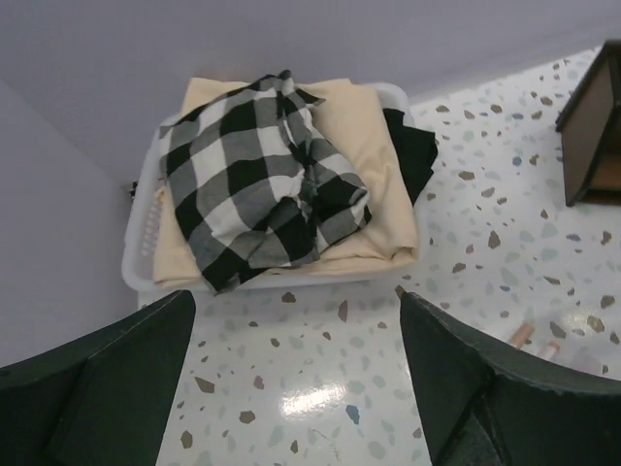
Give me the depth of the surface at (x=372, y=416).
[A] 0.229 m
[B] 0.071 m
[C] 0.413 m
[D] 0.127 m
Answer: [C] 0.413 m
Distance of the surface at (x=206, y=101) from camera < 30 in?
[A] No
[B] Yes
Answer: [B] Yes
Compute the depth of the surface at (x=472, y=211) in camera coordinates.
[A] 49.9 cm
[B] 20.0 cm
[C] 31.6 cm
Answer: [A] 49.9 cm
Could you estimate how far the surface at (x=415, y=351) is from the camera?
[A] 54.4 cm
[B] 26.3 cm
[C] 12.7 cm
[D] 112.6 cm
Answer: [C] 12.7 cm
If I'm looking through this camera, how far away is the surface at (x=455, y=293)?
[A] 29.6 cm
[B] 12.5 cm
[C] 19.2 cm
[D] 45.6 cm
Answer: [D] 45.6 cm
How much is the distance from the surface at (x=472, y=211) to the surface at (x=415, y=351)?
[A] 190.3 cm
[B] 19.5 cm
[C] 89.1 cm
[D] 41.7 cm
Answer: [D] 41.7 cm
